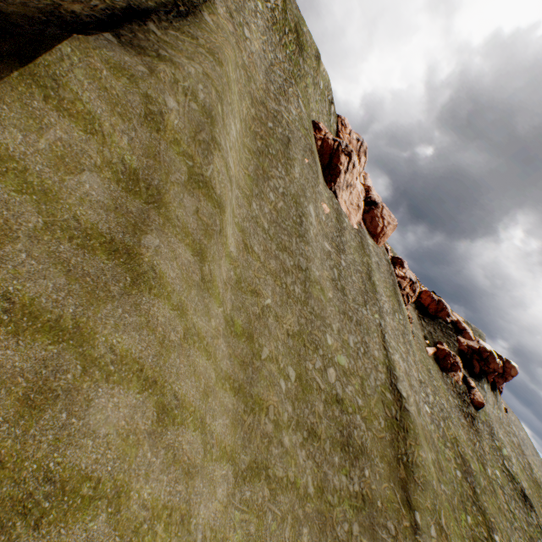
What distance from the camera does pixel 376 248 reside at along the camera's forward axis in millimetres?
48938

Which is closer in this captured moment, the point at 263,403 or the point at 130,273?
the point at 130,273

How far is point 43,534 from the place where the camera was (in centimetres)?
629

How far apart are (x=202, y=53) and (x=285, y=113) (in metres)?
19.6

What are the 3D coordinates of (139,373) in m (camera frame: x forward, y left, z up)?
(9.38, 4.56, -3.56)

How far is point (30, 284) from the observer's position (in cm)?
763

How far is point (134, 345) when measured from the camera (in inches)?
372

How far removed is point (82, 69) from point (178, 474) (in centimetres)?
1545

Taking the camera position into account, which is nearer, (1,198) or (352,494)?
(1,198)

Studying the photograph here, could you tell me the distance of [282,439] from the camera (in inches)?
687

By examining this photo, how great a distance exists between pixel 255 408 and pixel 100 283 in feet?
38.4

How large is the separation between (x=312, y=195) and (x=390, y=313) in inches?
859

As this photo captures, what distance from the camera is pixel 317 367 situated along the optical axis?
23.3 metres

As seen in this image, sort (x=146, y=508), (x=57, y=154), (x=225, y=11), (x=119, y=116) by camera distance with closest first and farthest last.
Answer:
(x=146, y=508)
(x=57, y=154)
(x=119, y=116)
(x=225, y=11)

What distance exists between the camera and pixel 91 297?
8750 mm

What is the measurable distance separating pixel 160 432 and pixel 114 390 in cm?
245

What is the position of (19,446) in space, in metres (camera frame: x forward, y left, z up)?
(6.39, 5.92, -4.15)

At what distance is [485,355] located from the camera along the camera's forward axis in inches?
2279

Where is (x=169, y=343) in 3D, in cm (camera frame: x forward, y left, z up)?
(1080, 403, -289)

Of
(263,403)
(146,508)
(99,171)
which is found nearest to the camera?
(146,508)

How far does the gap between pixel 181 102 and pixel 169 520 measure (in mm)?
18101

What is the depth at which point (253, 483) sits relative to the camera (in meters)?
14.4
